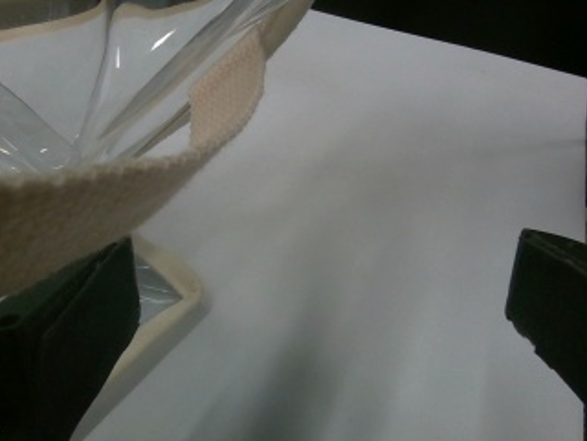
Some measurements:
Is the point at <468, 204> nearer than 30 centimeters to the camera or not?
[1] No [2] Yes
[2]
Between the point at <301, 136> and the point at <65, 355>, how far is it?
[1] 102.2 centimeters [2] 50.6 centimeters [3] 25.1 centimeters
[3]
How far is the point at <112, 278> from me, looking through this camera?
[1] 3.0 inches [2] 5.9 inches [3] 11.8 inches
[1]
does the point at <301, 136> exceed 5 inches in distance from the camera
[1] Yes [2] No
[1]
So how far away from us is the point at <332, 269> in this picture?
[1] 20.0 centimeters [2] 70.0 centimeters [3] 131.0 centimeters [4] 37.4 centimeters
[1]
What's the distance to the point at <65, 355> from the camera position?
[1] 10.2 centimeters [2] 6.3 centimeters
[2]
